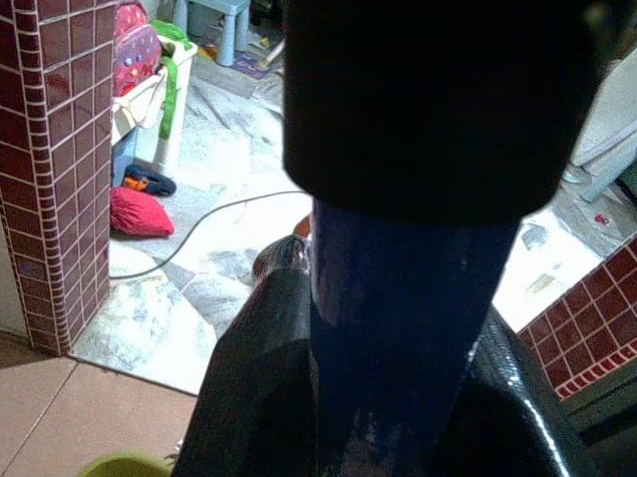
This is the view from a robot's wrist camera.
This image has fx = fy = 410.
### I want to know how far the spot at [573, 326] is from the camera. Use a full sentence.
The spot at [573, 326] lies at roughly 756 mm from the camera.

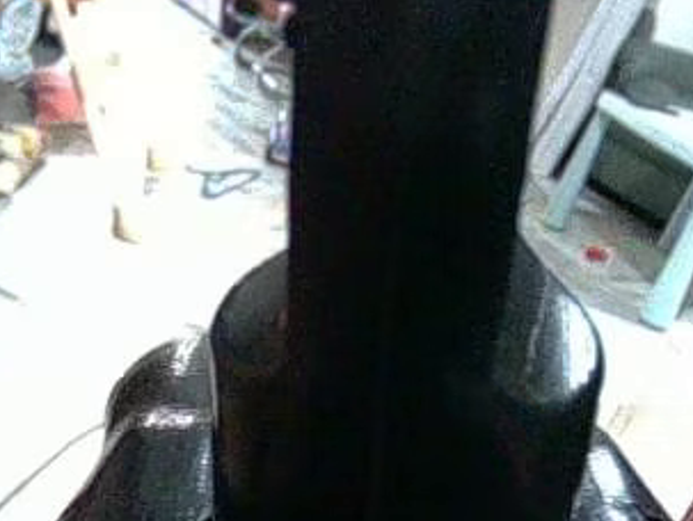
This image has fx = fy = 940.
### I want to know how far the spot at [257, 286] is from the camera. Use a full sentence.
The spot at [257, 286] lies at roughly 60 mm from the camera.

